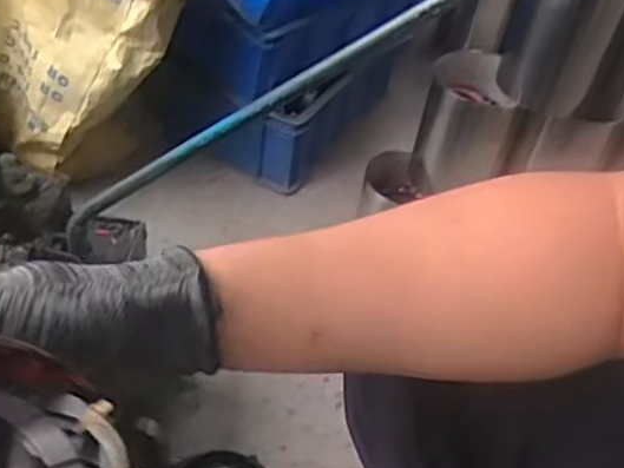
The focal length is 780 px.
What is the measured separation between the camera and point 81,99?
1041 mm

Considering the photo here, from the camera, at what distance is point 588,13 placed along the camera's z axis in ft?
2.929

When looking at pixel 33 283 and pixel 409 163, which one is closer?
pixel 33 283

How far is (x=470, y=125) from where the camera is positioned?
0.998 m

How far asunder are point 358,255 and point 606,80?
2.165ft

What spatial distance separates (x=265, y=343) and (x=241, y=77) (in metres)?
0.834

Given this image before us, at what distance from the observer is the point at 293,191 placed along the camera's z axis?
4.251ft

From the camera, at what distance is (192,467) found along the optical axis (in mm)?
820

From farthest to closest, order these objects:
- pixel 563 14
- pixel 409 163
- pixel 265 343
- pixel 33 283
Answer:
pixel 409 163, pixel 563 14, pixel 265 343, pixel 33 283

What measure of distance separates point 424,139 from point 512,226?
743 mm

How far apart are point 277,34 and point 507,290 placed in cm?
78.7

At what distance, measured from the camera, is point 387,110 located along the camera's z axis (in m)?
1.269

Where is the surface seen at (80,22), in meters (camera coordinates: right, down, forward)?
(-0.295, -0.266, 0.998)

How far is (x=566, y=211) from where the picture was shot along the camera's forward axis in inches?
15.80

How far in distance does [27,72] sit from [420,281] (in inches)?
33.67

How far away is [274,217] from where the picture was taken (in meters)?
1.262

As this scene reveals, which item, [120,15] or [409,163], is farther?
[409,163]

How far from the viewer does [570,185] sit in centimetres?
42.3

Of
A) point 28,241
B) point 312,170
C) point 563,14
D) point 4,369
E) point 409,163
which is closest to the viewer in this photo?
point 4,369

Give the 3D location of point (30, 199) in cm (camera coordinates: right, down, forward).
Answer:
(-25.2, -3.0, 68.6)

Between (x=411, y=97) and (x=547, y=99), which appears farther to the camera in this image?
(x=411, y=97)

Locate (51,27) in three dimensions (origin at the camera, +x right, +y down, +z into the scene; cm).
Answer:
(-33.9, -26.5, 101.4)

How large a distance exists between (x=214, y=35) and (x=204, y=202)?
25.4 centimetres
